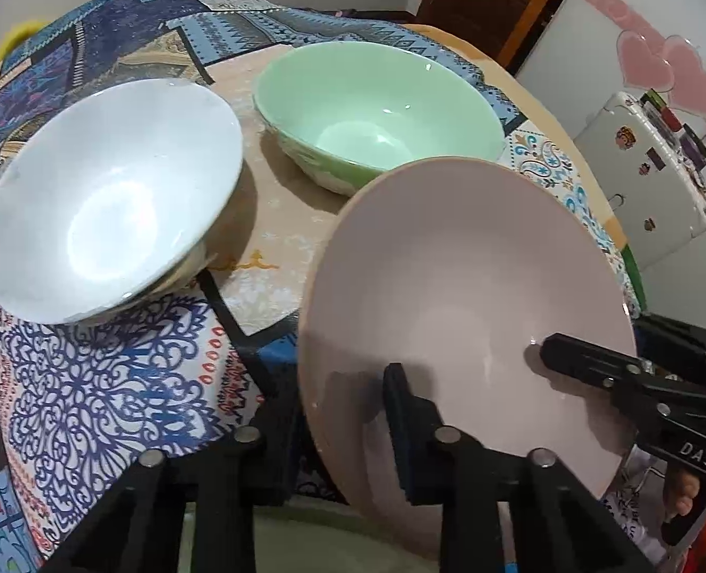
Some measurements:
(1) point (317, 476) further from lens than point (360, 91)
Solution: Nope
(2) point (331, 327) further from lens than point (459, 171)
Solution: Nope
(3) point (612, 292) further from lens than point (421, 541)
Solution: Yep
